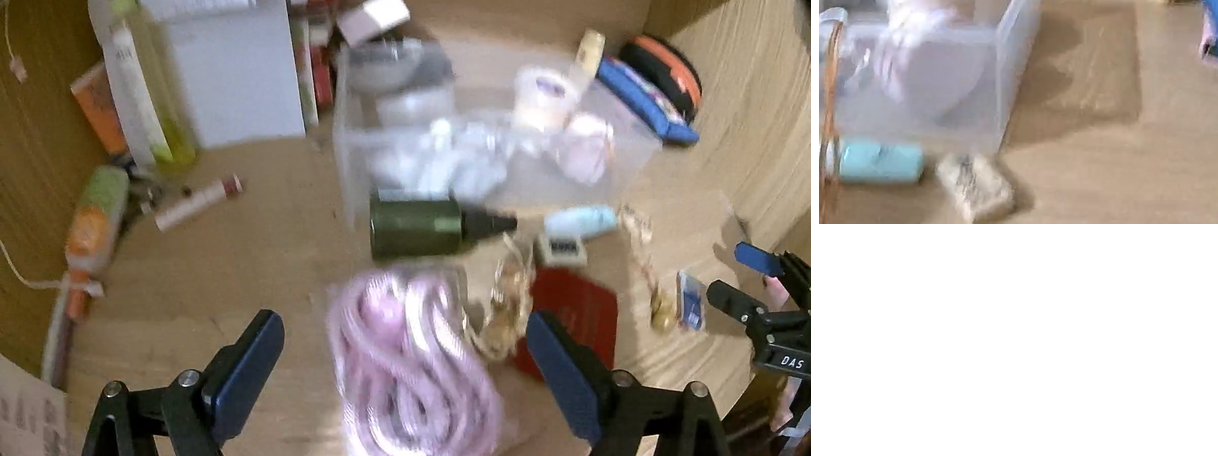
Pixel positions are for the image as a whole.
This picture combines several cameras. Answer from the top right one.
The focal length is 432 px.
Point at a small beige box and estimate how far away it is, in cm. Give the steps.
Pixel: (980, 186)
Edge pixels: (952, 200), (998, 171)
Apparent size = √((998 - 952)² + (200 - 171)²) = 54 px
Physical size ≈ 2.6 cm
Depth = focal length · physical size / apparent size = 432 · 2.6 / 54 = 20.8 cm
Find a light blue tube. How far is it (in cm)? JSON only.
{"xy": [875, 159], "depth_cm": 20.9}
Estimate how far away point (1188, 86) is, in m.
0.27
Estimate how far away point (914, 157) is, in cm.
21.2
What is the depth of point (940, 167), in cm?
20.8
